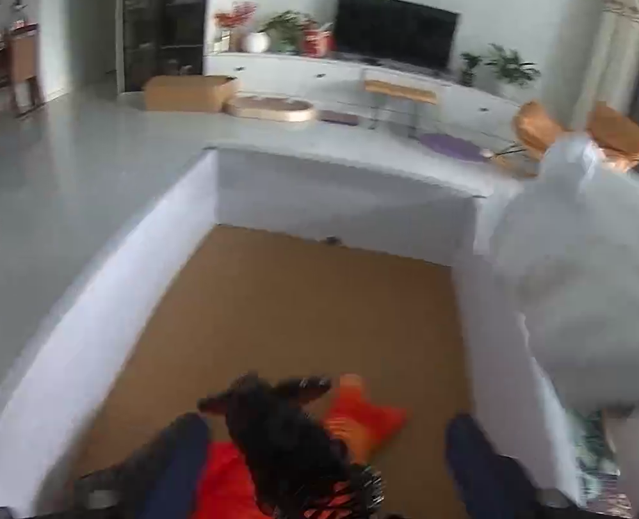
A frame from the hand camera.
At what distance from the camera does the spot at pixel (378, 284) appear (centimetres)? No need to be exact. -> Maybe 41 centimetres.
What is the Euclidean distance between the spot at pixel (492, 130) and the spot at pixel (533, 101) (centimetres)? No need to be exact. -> Approximately 58 centimetres.
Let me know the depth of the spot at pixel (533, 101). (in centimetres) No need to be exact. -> Close to 204 centimetres.
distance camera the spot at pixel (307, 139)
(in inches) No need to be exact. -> Depth: 89 inches.
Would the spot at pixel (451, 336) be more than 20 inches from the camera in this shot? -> no
